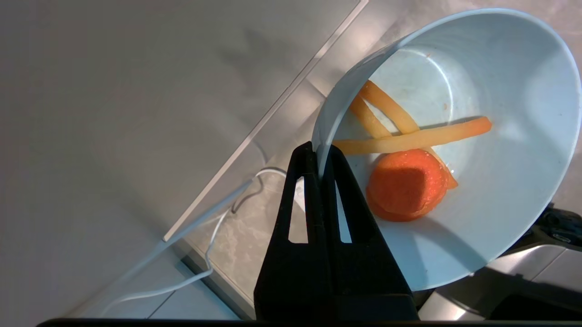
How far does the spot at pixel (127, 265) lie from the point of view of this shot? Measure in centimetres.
32 cm

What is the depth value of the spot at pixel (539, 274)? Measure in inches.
18 in

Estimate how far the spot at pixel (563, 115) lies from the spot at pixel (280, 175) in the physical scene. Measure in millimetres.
653 mm

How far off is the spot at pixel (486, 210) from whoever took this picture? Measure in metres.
0.21 m

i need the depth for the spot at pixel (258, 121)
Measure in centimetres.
31 cm

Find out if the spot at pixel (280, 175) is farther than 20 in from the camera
yes

